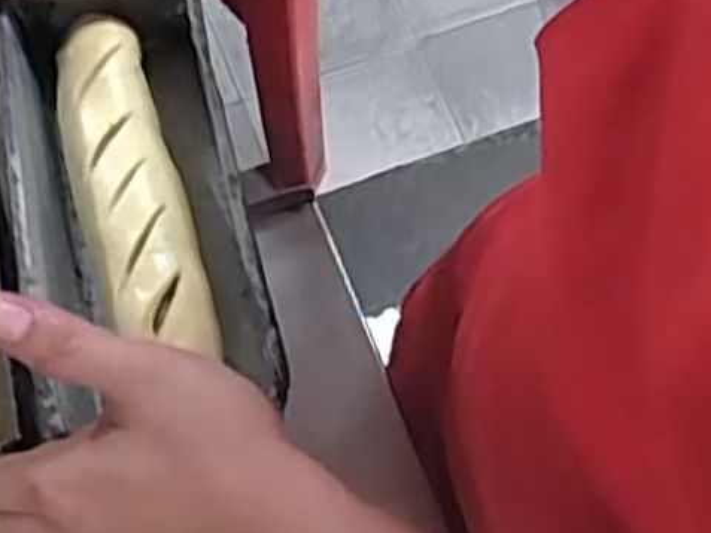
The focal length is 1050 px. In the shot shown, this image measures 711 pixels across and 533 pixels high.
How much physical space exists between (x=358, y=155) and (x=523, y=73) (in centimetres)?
28.9

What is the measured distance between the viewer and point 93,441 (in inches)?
14.95

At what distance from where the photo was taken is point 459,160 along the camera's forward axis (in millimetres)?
1613

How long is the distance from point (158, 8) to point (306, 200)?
15.5 centimetres

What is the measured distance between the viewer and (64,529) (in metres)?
0.395

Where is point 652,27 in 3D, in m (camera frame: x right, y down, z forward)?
(0.077, -0.063, 0.284)

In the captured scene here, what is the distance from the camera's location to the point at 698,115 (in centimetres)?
25.9

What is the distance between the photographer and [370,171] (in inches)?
62.87

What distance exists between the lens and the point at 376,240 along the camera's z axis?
59.40 inches

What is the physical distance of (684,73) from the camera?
0.267 metres

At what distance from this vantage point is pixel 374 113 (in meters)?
1.628

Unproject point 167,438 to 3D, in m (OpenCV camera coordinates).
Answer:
(-0.067, 0.061, 0.368)

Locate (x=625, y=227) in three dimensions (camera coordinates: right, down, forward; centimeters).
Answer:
(7.3, -1.1, 29.7)

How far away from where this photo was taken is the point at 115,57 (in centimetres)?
52.2

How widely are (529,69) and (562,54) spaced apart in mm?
1364

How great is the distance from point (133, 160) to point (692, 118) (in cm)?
30.8

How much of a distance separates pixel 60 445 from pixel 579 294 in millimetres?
199
